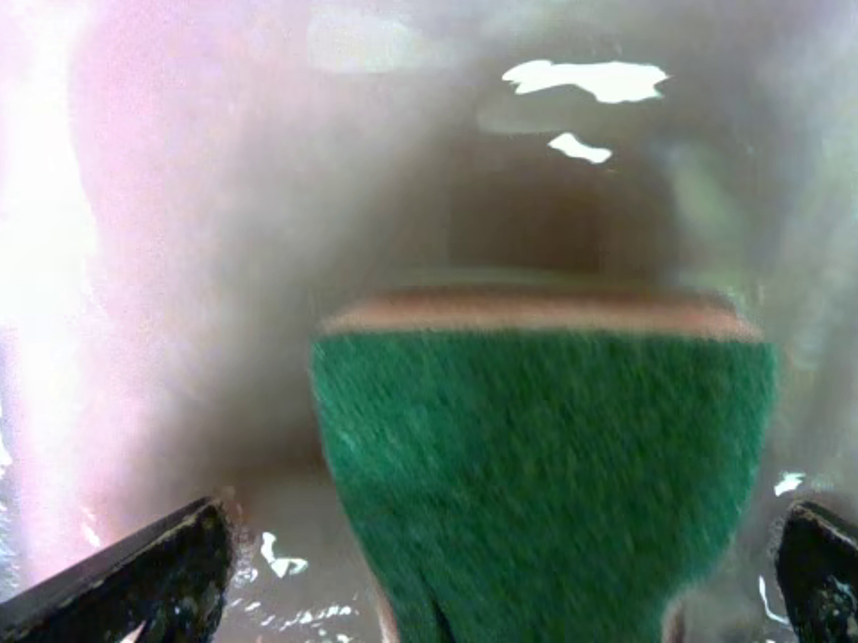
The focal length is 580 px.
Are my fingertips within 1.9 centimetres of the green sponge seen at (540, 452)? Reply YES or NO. NO
